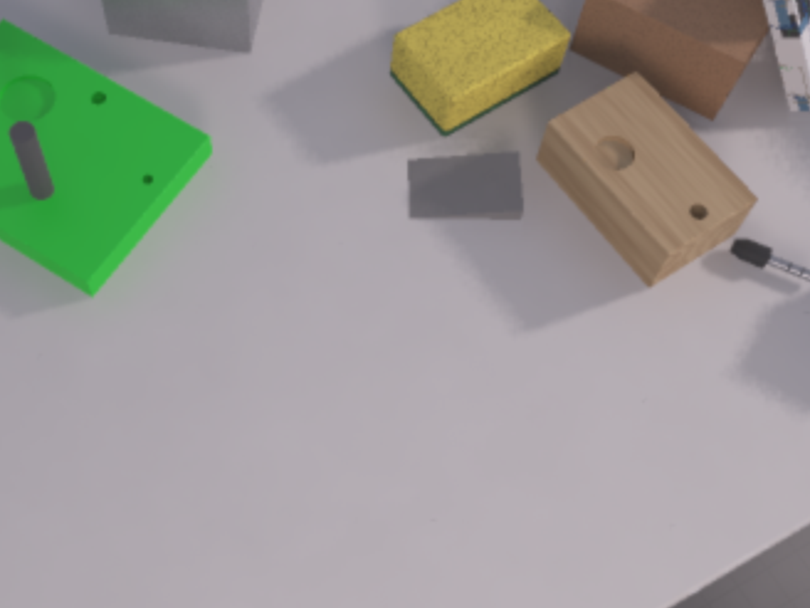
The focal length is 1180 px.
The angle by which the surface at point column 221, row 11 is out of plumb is 0°.
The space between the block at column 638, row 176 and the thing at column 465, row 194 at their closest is 1.2 centimeters.
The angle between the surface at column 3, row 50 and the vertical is 90°.
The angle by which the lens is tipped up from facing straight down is 28°.
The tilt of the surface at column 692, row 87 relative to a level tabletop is 90°.
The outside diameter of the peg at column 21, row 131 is 1.5 centimeters.
